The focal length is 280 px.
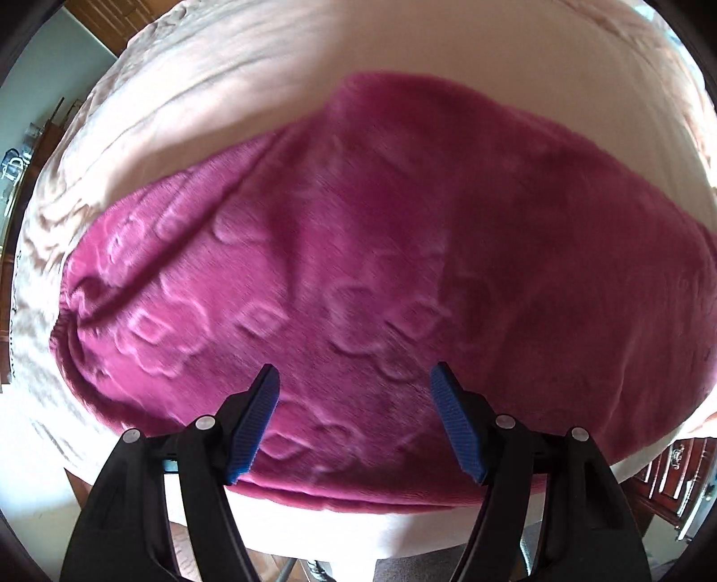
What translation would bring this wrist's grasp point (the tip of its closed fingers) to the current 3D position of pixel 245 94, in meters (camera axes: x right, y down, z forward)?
(-0.136, -0.285, 0.121)

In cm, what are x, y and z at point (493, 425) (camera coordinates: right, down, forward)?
(4.2, 3.9, 7.0)

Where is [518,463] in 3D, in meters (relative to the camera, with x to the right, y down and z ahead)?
(0.042, 0.044, 0.053)

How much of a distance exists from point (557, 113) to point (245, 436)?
424 millimetres

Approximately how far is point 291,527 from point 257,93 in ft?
1.539

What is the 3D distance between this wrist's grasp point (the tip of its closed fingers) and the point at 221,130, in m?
0.298

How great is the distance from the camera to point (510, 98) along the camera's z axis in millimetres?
228

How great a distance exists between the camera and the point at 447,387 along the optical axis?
0.317 ft

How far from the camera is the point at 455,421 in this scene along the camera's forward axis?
0.276 ft

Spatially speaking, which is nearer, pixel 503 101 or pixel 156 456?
pixel 156 456

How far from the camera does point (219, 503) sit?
4.2 cm

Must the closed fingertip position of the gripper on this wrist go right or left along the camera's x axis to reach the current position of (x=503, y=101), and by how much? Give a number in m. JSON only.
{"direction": "right", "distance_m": 0.173}

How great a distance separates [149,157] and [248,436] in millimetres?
388

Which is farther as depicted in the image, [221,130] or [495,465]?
[221,130]

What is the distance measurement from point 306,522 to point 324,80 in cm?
45.6

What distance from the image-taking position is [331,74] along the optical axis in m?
0.244

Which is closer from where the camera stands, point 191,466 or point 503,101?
point 191,466

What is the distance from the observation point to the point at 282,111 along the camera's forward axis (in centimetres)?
24.2

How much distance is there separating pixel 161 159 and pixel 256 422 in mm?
354

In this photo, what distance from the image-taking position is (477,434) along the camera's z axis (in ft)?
0.225

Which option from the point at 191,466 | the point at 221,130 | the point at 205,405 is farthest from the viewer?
the point at 221,130

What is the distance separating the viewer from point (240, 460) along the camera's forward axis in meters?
0.065

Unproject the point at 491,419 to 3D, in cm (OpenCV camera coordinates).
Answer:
(4.3, 3.9, 7.4)

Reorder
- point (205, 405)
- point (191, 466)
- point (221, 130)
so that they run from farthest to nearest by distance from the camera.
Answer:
point (221, 130) → point (205, 405) → point (191, 466)

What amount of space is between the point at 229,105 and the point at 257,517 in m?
0.457

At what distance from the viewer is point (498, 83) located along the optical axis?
23.2cm

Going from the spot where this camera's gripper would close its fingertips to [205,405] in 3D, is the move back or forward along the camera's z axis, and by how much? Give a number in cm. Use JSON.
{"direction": "forward", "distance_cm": 4.5}
